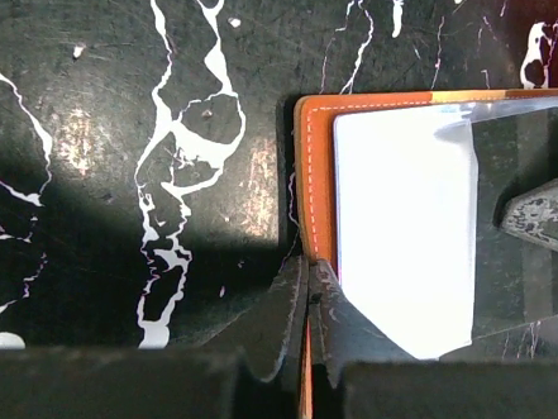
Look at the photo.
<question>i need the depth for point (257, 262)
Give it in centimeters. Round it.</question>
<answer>14 cm</answer>
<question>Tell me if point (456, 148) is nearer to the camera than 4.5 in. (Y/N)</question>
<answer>N</answer>
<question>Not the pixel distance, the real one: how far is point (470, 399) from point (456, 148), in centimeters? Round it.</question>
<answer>15 cm</answer>
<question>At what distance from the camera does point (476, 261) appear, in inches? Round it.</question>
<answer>7 in</answer>
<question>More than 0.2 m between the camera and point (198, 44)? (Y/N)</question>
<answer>N</answer>
